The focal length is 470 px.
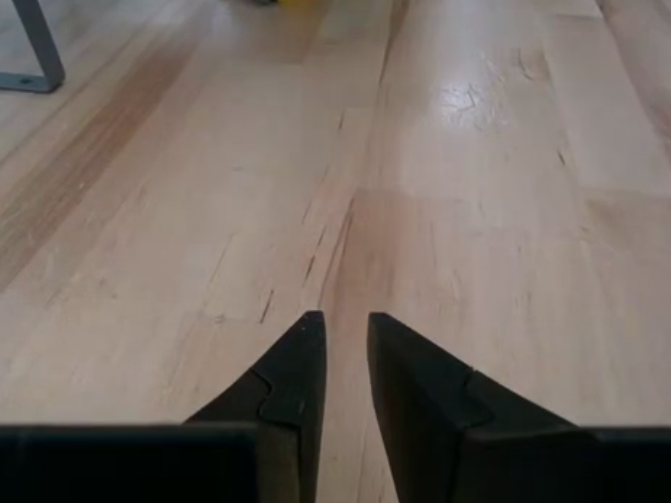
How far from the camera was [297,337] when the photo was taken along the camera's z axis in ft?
0.296

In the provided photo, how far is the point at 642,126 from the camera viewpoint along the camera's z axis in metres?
0.236

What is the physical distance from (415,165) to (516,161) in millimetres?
46

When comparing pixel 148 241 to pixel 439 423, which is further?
pixel 148 241

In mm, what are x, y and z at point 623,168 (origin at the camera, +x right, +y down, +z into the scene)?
(126, -36, 214)

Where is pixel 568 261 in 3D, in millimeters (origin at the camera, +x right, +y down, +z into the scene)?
(85, 4, 177)

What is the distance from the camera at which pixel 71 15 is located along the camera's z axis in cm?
32.1

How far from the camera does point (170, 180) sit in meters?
0.200

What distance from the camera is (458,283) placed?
16.9 centimetres

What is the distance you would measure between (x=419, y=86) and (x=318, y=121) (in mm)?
65

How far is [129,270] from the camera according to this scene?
16.6 cm

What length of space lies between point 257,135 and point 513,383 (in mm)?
154

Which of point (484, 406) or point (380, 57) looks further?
point (380, 57)

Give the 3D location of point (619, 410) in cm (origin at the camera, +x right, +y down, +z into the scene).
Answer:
(8.1, 4.6, 13.9)

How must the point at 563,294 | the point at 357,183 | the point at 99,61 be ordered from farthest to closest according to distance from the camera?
1. the point at 99,61
2. the point at 357,183
3. the point at 563,294

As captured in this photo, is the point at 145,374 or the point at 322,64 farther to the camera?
the point at 322,64

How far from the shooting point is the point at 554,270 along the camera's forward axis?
173 millimetres

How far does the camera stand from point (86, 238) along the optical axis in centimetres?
17.5

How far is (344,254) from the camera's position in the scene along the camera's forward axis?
0.175 m

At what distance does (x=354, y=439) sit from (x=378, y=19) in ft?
0.925

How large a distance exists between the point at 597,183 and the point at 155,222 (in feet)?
0.607

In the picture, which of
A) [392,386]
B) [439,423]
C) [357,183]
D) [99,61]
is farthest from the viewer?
[99,61]
